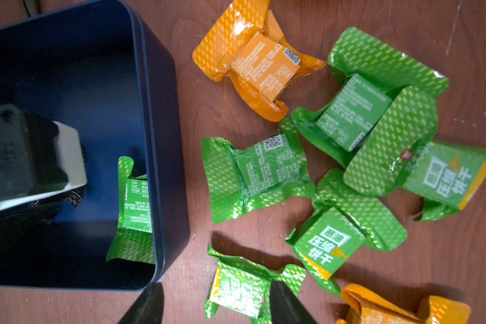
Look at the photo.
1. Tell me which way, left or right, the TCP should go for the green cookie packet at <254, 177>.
right
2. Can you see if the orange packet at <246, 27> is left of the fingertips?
no
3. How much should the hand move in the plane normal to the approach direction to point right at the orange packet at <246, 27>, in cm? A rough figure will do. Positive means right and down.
[2, -12]
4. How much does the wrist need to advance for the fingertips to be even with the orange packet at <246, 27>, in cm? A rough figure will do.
12
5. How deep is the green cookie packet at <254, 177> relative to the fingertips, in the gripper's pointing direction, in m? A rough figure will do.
0.08
